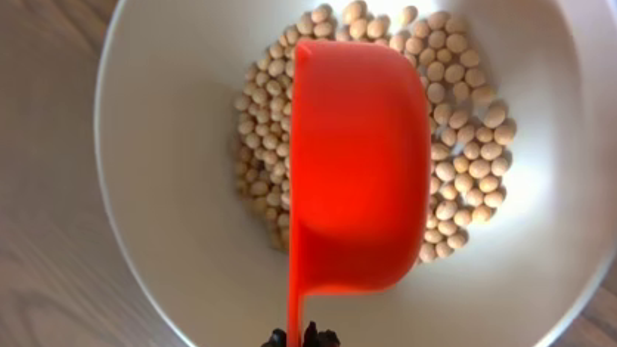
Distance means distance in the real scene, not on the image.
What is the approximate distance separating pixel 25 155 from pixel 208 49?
0.231 m

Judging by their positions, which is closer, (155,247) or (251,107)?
(155,247)

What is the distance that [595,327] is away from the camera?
20.5 centimetres

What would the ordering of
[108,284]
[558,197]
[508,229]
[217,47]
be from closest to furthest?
[558,197], [508,229], [217,47], [108,284]

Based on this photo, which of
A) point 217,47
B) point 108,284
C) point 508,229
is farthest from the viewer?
point 108,284

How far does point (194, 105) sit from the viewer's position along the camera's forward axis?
0.197m

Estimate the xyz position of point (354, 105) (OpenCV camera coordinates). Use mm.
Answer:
(9, -13, 94)

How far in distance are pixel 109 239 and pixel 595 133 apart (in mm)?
288

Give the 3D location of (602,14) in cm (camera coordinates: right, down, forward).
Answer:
(6.4, -3.4, 10.9)

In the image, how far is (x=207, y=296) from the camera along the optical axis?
0.180m

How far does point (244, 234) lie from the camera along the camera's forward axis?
20.5 centimetres

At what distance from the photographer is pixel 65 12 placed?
0.311m

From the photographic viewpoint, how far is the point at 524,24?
0.486 feet

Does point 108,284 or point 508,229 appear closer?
point 508,229

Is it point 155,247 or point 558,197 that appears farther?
point 155,247

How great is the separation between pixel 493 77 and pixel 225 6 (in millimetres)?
101

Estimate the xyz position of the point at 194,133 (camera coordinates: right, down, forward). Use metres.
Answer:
(-0.048, -0.017, 0.199)

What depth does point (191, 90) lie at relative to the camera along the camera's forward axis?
0.634 ft

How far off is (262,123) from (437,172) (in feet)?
0.245

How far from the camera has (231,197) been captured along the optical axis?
0.208 metres

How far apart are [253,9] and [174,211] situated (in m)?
0.084

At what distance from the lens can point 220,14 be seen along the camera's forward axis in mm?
181

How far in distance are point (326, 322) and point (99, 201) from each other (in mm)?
201
